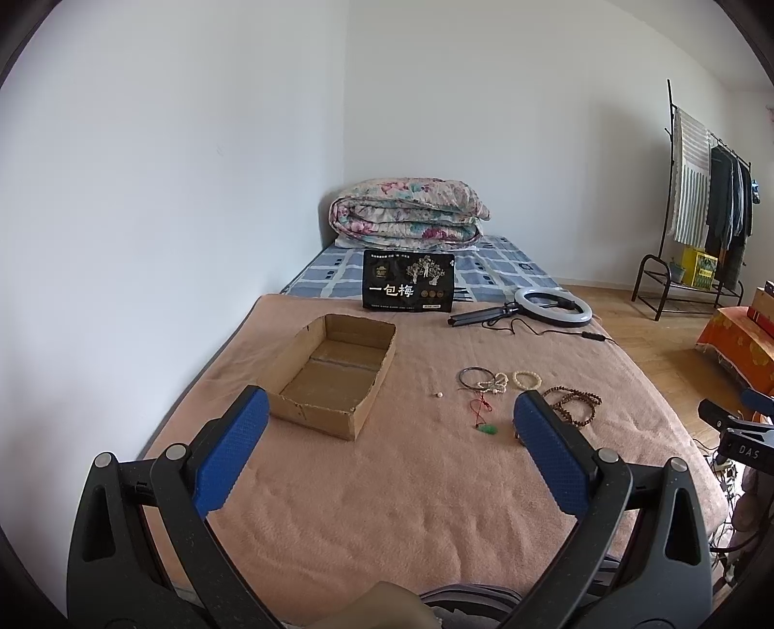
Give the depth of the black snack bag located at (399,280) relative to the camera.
75.7 cm, roughly.

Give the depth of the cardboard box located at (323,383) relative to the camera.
51.1 cm, roughly.

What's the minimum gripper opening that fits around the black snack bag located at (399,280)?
Probably around 14.8 cm.

